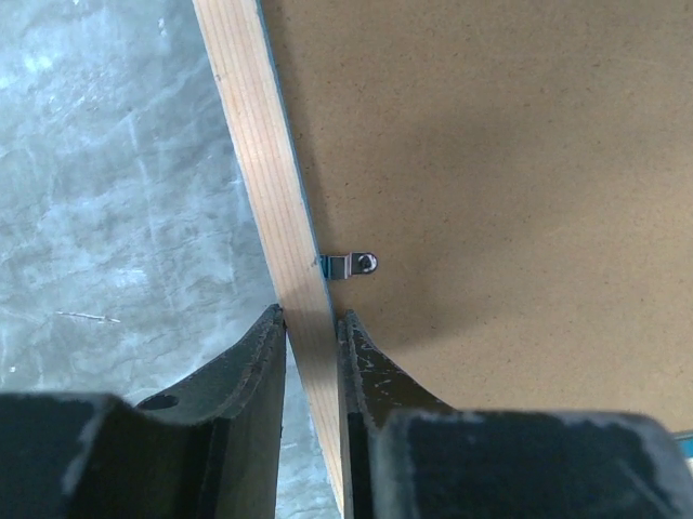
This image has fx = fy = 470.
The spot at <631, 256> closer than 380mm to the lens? yes
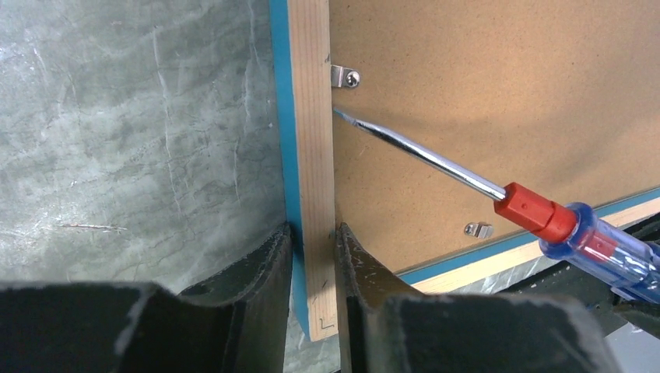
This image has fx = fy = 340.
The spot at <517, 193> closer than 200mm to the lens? yes
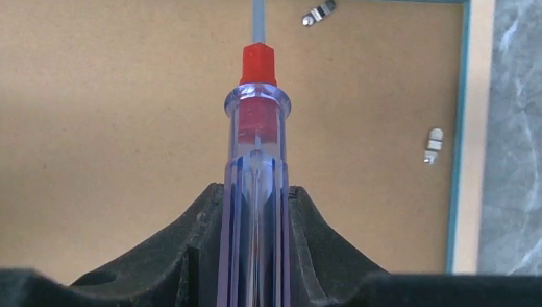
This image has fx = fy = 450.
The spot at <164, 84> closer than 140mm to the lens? no
